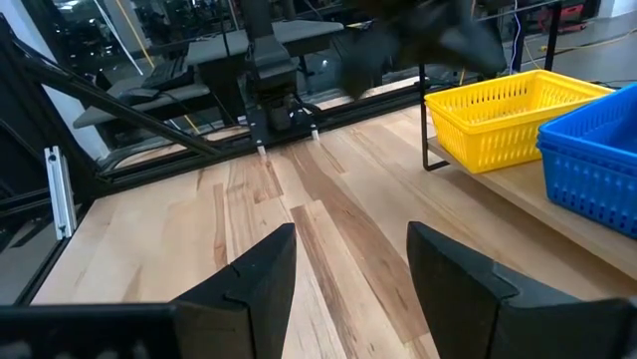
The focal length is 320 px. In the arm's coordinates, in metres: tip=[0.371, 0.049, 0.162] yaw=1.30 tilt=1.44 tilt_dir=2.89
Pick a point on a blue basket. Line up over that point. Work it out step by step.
Blue basket: pixel (587, 143)
Spot straight below the gripper: below the picture
Gap right in the picture: about 0.178 m
Gap up in the picture: about 0.137 m
Picture right, in the arm's axes = (cos(yaw), sin(yaw)) = (cos(1.30), sin(1.30)) = (0.267, 0.964)
Picture up, in the arm's axes = (-sin(yaw), cos(yaw)) = (-0.964, 0.267)
Move = gap right * picture right + gap up * picture up = 0.178 * (0.267, 0.964) + 0.137 * (-0.964, 0.267) = (-0.085, 0.208) m
Target = tip + move = (0.371, 0.049) + (-0.085, 0.208) = (0.286, 0.257) m
Length of the move = sqrt((-0.085)^2 + 0.208^2) = 0.225 m
Lined up already (within 0.02 m)? 0.225 >= 0.02, so no
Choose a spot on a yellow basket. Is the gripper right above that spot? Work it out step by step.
Yellow basket: pixel (512, 101)
Spot straight below the gripper: below the picture
Gap right in the picture: about 0.232 m
Gap up in the picture: about 0.352 m
Picture right, in the arm's axes = (cos(yaw), sin(yaw)) = (cos(1.30), sin(1.30)) = (0.267, 0.964)
Picture up, in the arm's axes = (-sin(yaw), cos(yaw)) = (-0.964, 0.267)
Move = gap right * picture right + gap up * picture up = 0.232 * (0.267, 0.964) + 0.352 * (-0.964, 0.267) = (-0.277, 0.318) m
Target = tip + move = (0.371, 0.049) + (-0.277, 0.318) = (0.094, 0.367) m
Length of the move = sqrt((-0.277)^2 + 0.318^2) = 0.422 m
Lined up (within 0.02 m)? 0.422 >= 0.02, so no
